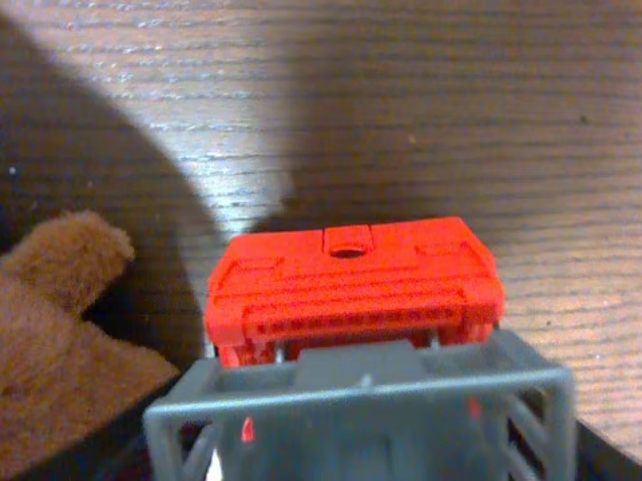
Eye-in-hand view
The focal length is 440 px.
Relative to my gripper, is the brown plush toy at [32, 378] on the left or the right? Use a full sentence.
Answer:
Measured against the claw, the brown plush toy at [32, 378] lies left.
